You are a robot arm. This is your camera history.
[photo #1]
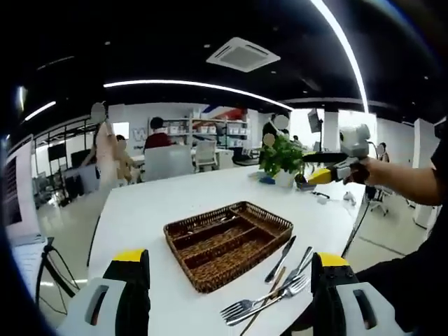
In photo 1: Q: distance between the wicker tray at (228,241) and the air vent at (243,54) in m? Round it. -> 2.46 m
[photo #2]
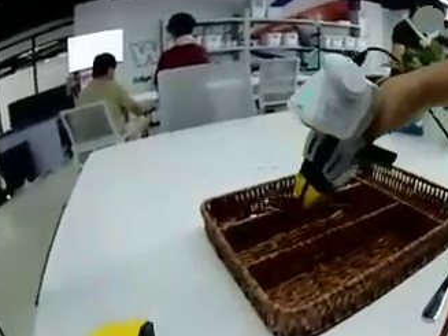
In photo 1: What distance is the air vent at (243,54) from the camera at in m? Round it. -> 1.64 m
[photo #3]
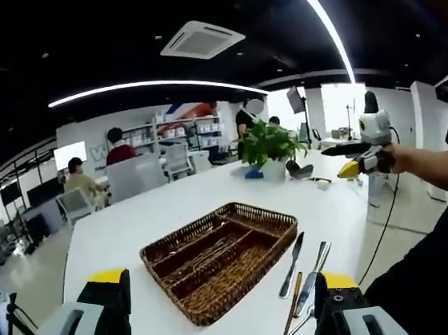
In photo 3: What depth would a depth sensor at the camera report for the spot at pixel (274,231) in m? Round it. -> 0.44 m
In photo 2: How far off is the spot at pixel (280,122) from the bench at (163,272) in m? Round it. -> 0.84 m
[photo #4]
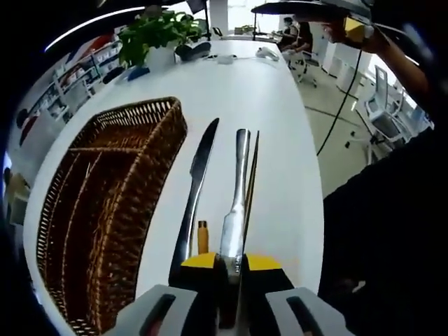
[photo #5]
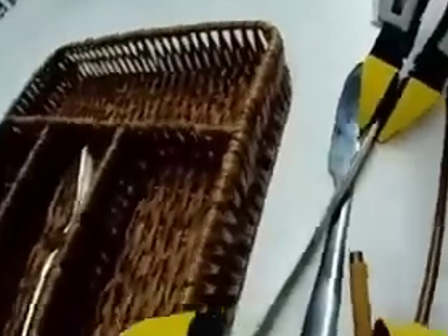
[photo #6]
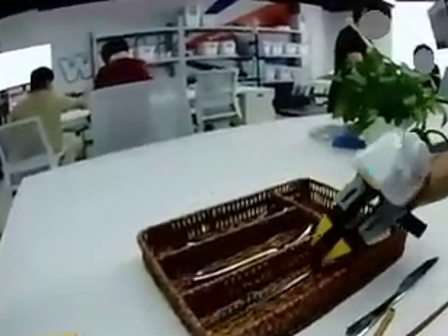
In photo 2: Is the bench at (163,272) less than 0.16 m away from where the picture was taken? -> no
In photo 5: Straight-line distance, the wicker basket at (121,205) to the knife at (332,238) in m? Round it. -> 0.13 m
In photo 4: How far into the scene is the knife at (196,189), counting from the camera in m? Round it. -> 0.15 m
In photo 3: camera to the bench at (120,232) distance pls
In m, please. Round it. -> 0.55 m
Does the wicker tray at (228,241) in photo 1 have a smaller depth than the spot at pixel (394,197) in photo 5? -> no
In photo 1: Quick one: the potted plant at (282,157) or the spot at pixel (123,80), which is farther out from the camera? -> the spot at pixel (123,80)
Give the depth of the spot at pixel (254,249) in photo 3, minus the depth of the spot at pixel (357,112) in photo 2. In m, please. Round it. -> 0.12 m
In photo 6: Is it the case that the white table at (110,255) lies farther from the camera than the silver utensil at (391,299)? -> yes
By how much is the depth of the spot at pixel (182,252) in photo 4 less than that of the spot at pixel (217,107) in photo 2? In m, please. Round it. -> 1.15 m
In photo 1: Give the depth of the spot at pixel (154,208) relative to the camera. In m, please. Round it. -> 0.62 m
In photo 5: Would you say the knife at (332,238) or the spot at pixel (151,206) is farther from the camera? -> the spot at pixel (151,206)
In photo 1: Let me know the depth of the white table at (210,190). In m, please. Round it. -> 0.89 m
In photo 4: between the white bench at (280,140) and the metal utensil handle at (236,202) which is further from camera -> the white bench
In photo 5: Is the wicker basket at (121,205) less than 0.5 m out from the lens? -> yes
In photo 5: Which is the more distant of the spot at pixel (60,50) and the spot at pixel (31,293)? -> the spot at pixel (60,50)
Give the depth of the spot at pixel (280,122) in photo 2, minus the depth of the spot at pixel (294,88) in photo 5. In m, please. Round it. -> 0.85 m
